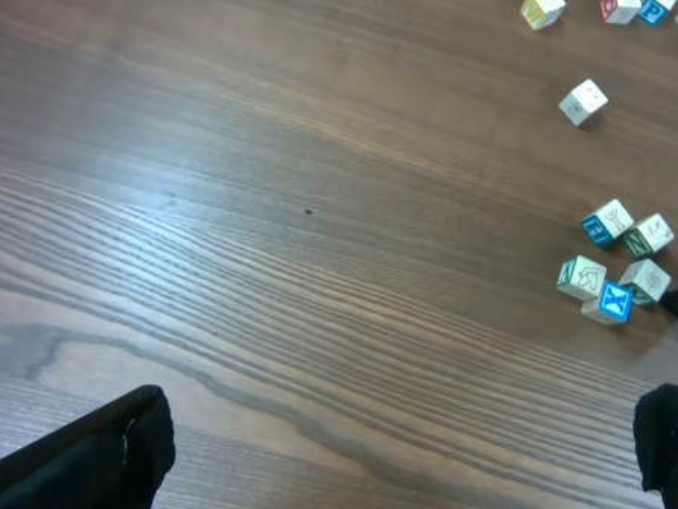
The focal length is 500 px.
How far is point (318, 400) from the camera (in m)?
0.402
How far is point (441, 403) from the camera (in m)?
0.419
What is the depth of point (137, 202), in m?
0.419
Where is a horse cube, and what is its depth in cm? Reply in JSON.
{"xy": [610, 221], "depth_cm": 46.3}
